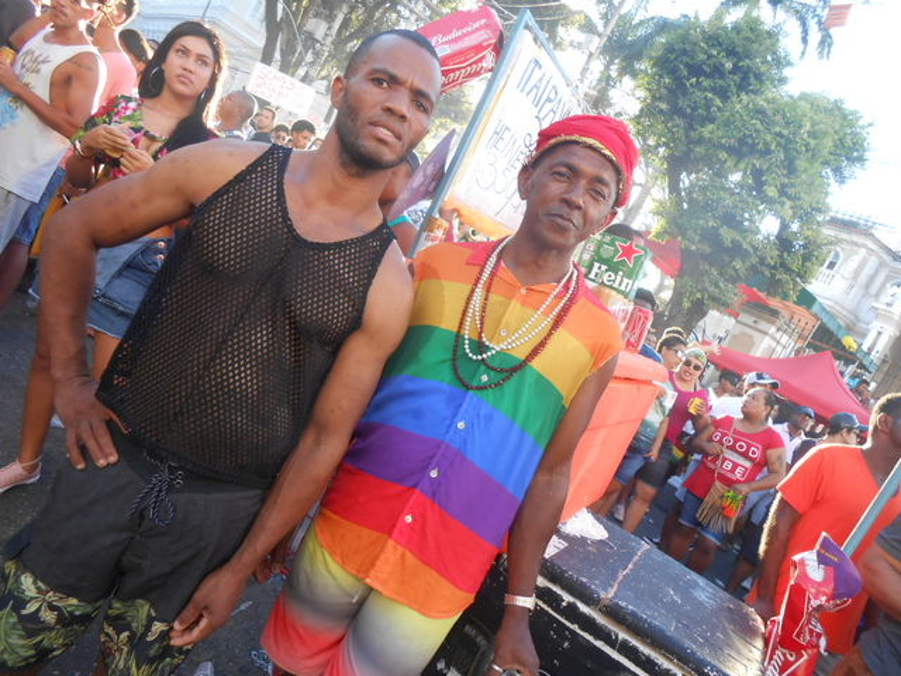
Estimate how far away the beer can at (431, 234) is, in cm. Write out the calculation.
Edge pixels: (431, 216), (416, 253)
Actual size ≈ 18.7 cm
Apparent size = √((431 - 416)² + (253 - 216)²) = 40 px
Focal length ≈ 560 px
Distance from the camera = focal length × actual size / apparent size = 560 × 18.7 / 40 = 261.8 cm
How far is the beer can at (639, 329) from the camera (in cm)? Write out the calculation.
Edge pixels: (645, 308), (628, 351)
Actual size ≈ 23.7 cm
Apparent size = √((645 - 628)² + (351 - 308)²) = 46 px
Distance from the camera = focal length × actual size / apparent size = 560 × 23.7 / 46 = 288.5 cm
